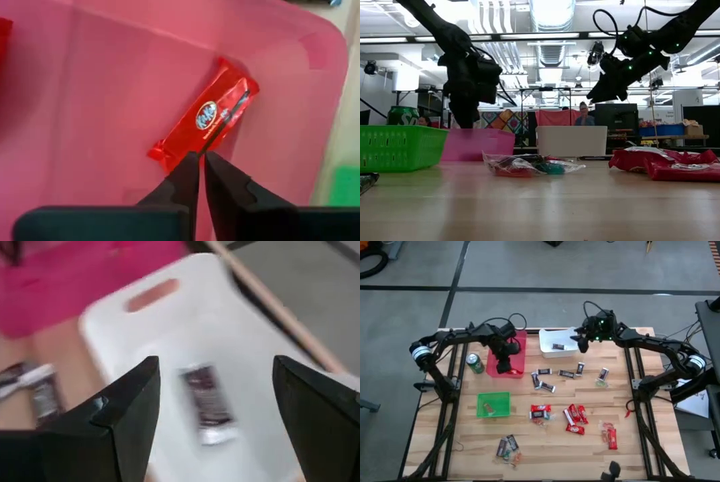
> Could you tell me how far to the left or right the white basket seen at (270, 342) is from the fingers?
Right 53 millimetres
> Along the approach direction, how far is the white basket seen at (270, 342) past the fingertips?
Roughly 131 millimetres
